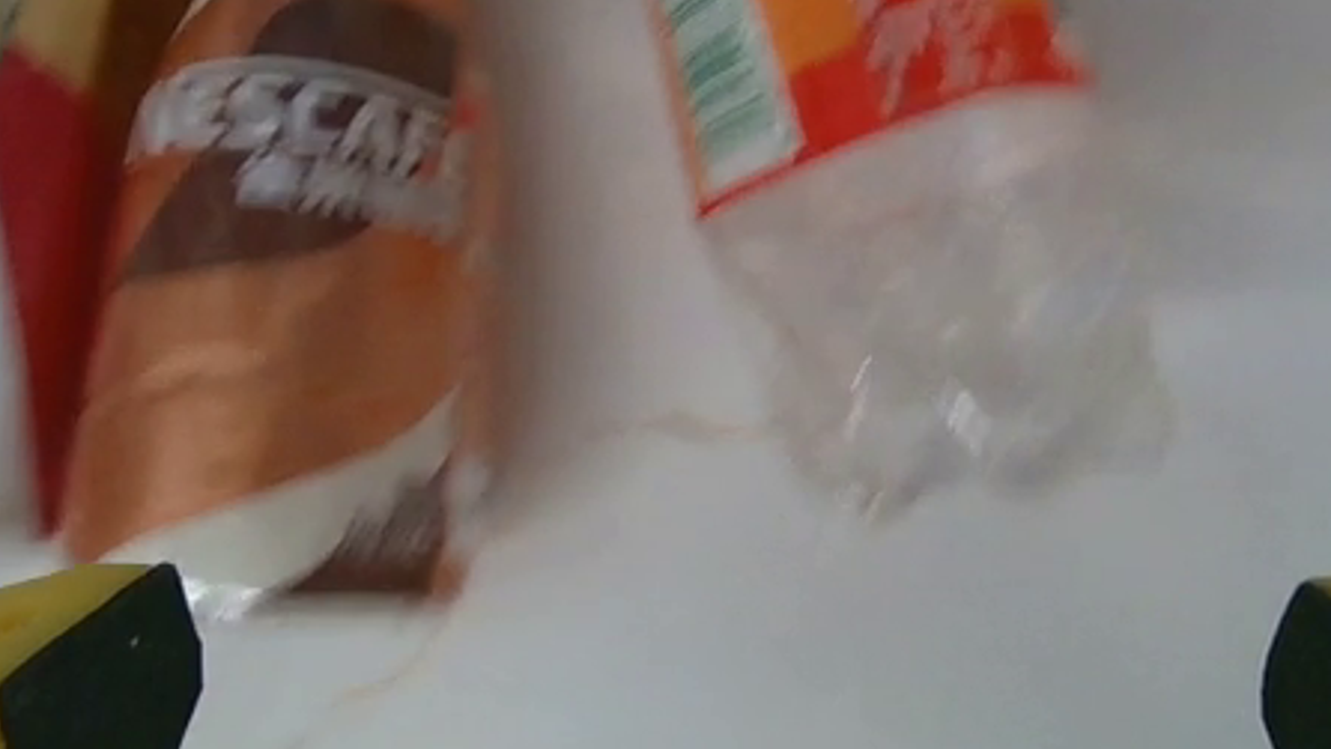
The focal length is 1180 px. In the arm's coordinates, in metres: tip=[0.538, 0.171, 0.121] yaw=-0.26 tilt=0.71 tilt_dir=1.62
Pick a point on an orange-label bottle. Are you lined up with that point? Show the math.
Orange-label bottle: at (884, 117)
Spot straight below the gripper: (881, 536)
Error right in the picture ≈ 0.009 m
Error up in the picture ≈ 0.053 m
Picture right, in the arm's axes = (cos(yaw), sin(yaw)) = (cos(-0.26), sin(-0.26)) = (0.966, -0.257)
Picture up, in the arm's axes = (-sin(yaw), cos(yaw)) = (0.257, 0.966)
Move = error right * picture right + error up * picture up = 0.009 * (0.966, -0.257) + 0.053 * (0.257, 0.966) = (0.022, 0.049) m
Goal = tip + move = (0.538, 0.171) + (0.022, 0.049) = (0.560, 0.220) m
Distance to move = sqrt(0.022^2 + 0.049^2) = 0.054 m
Lined up (within 0.02 m)? 0.054 >= 0.02, so no
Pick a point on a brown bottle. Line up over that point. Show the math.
Brown bottle: at (332, 234)
Spot straight below the gripper: (881, 536)
Error right in the picture ≈ -0.068 m
Error up in the picture ≈ 0.042 m
Picture right, in the arm's axes = (cos(yaw), sin(yaw)) = (cos(-0.26), sin(-0.26)) = (0.966, -0.257)
Picture up, in the arm's axes = (-sin(yaw), cos(yaw)) = (0.257, 0.966)
Move = error right * picture right + error up * picture up = -0.068 * (0.966, -0.257) + 0.042 * (0.257, 0.966) = (-0.055, 0.058) m
Goal = tip + move = (0.538, 0.171) + (-0.055, 0.058) = (0.483, 0.229) m
Distance to move = sqrt((-0.055)^2 + 0.058^2) = 0.080 m
Lined up before the move (within 0.02 m)? 0.080 >= 0.02, so no
